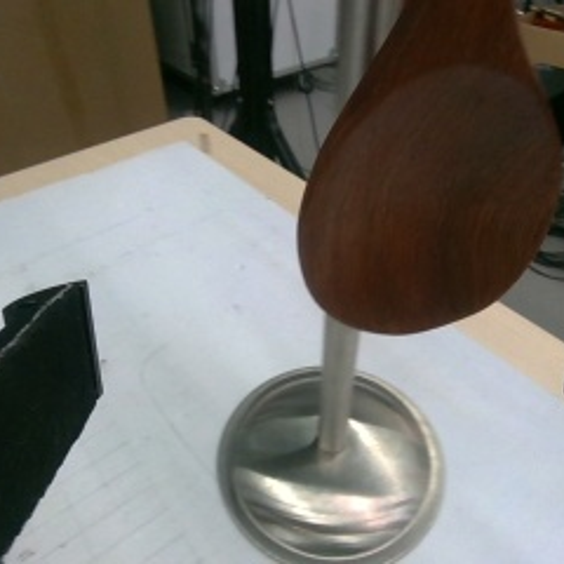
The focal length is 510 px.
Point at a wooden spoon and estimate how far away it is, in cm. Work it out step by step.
Position in the image: (433, 182)
Edge pixels: (339, 118), (547, 222)
Apparent size = sqrt((547 - 339)^2 + (222 - 118)^2) = 233 px
True size ≈ 6.6 cm
Distance = focal length * true size / apparent size = 510 * 6.6 / 233 = 14.4 cm
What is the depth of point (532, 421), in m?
0.355
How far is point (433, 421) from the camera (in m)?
0.358
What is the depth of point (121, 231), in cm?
54.2
